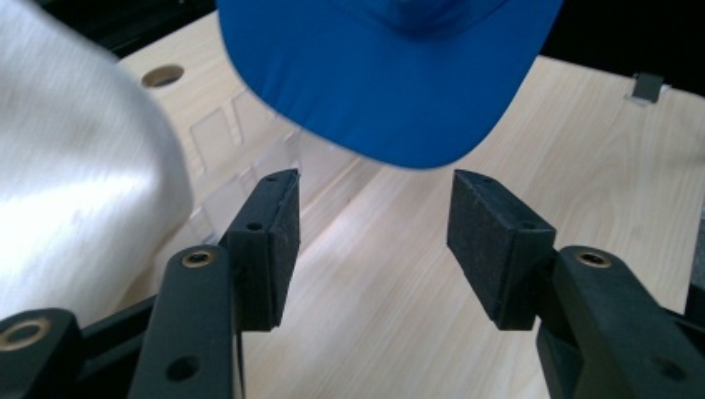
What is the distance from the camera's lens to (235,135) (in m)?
0.282

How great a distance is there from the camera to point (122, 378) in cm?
6.3

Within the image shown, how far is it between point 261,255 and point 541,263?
2.40 inches

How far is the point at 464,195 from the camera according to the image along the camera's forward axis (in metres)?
0.102

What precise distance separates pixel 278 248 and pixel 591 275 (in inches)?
2.49

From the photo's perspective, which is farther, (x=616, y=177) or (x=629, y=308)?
(x=616, y=177)

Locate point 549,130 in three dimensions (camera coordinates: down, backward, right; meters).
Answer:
(-0.062, -0.323, 0.177)

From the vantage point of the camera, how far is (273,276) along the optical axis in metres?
0.080

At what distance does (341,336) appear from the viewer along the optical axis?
0.218m

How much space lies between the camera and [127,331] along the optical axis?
69 mm

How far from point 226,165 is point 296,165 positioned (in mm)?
70

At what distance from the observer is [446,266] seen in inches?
9.61

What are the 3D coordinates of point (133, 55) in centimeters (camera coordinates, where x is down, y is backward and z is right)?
(-18.4, -45.7, -27.9)

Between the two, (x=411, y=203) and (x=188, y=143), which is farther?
(x=188, y=143)

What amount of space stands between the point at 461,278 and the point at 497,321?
0.519 ft

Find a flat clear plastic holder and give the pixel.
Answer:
[213,140]

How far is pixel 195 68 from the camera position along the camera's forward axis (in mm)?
426

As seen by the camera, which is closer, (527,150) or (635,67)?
(527,150)
